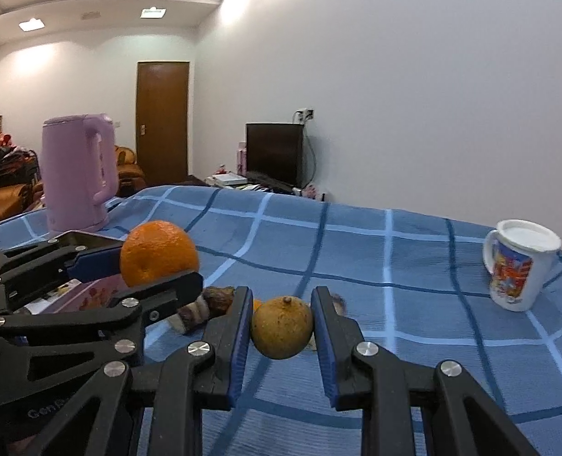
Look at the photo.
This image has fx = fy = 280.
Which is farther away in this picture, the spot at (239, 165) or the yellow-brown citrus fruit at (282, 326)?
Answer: the spot at (239, 165)
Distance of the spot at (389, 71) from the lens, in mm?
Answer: approximately 1280 mm
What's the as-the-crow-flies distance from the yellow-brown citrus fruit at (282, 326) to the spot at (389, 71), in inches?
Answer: approximately 62.5 in
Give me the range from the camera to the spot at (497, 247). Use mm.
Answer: approximately 284 mm
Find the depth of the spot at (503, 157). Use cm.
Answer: approximately 88.9 cm
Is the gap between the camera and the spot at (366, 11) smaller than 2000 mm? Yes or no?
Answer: yes
